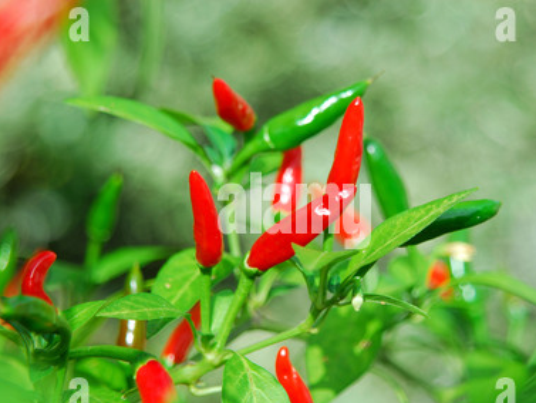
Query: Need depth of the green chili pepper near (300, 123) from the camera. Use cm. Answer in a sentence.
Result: In camera coordinates, the green chili pepper near (300, 123) has a depth of 31 cm.
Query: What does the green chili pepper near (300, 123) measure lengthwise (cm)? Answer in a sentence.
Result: Lengthwise, the green chili pepper near (300, 123) comes in at around 5 cm.
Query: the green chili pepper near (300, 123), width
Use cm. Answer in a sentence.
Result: A grasp on the green chili pepper near (300, 123) requires a jaw opening of about 1 cm.
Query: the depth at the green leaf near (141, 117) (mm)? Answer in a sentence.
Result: Measured from the camera, the green leaf near (141, 117) is 303 mm away.
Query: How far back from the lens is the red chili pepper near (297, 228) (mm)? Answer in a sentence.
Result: From where the picture was taken, the red chili pepper near (297, 228) is about 270 mm away.
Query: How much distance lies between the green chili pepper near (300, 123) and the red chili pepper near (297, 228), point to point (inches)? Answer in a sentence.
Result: The green chili pepper near (300, 123) and the red chili pepper near (297, 228) sit about 2 in from each other.
